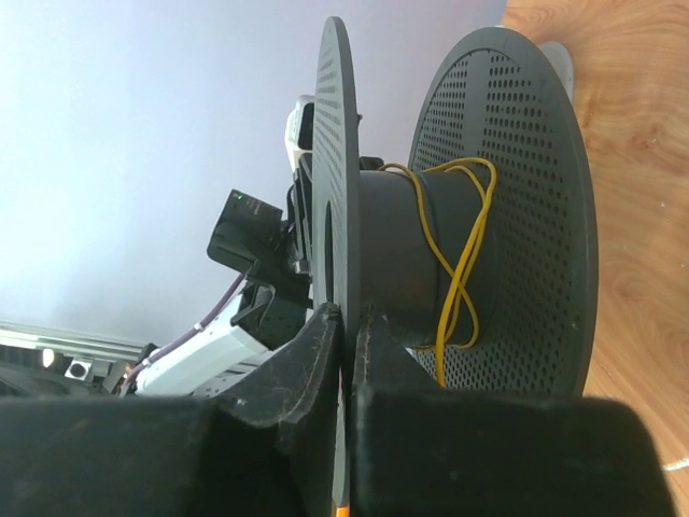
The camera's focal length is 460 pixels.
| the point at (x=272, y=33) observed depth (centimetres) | 69.6 |
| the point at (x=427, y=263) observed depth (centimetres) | 18.6 |
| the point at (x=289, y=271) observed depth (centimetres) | 45.0 |
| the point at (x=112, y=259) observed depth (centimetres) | 84.9 |
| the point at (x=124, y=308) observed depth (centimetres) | 89.1 |
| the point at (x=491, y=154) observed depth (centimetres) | 17.8 |
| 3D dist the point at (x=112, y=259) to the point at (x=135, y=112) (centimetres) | 27.0 |
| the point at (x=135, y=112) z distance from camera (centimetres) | 74.4 |
